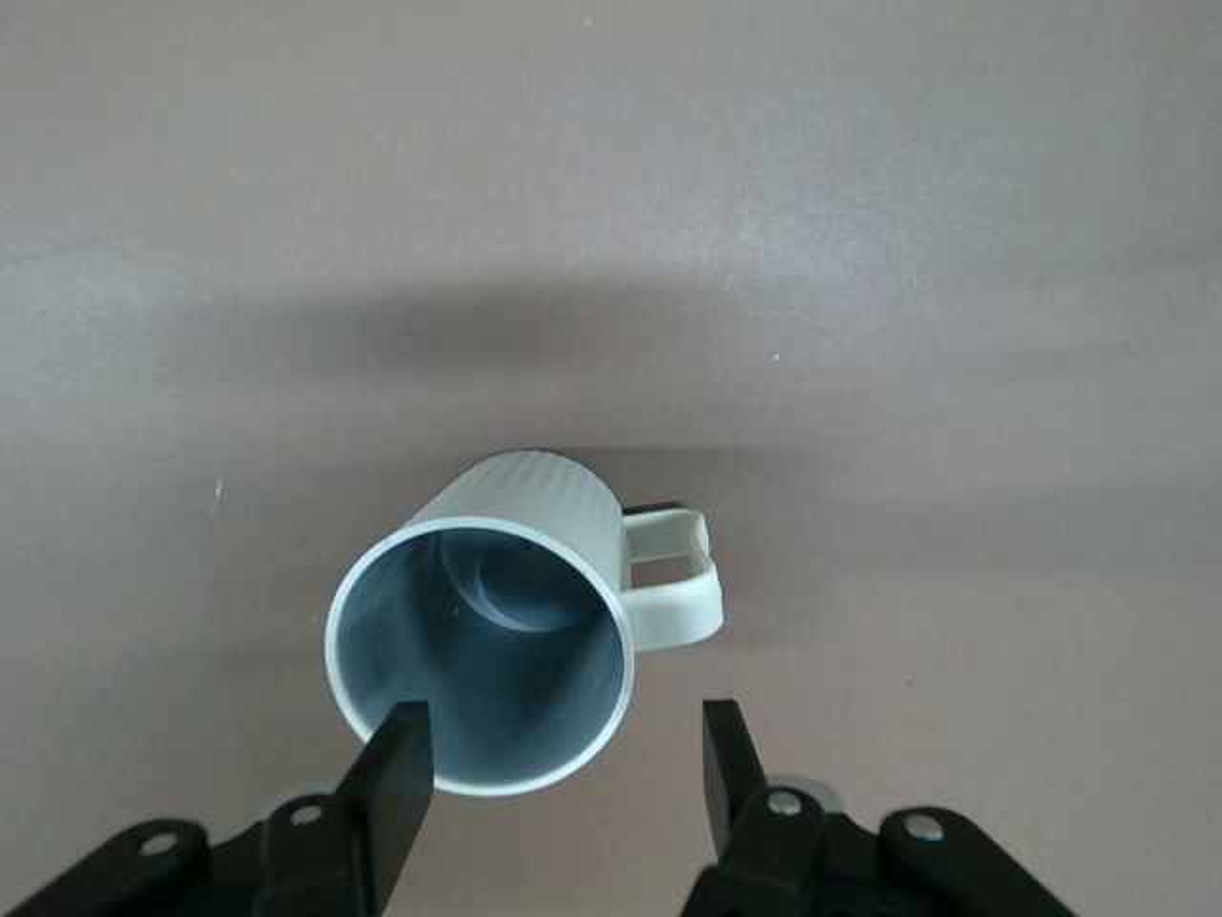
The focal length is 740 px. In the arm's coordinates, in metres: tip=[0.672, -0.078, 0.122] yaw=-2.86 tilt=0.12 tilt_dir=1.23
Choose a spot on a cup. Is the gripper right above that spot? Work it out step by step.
Cup: at (499, 612)
Where the gripper would land: (607, 544)
Offset right in the picture ≈ -0.043 m
Offset up in the picture ≈ -0.025 m
Picture right, in the arm's axes = (cos(yaw), sin(yaw)) = (cos(-2.86), sin(-2.86)) = (-0.961, -0.278)
Picture up, in the arm's axes = (-sin(yaw), cos(yaw)) = (0.278, -0.961)
Move = offset right × picture right + offset up × picture up = -0.043 × (-0.961, -0.278) + (-0.025) × (0.278, -0.961) = (0.034, 0.036) m
New position = tip + move = (0.672, -0.078) + (0.034, 0.036) = (0.706, -0.042) m
Distance to move = √(0.034² + 0.036²) = 0.050 m
Lined up (within 0.02 m)? 0.050 ≥ 0.02, so no
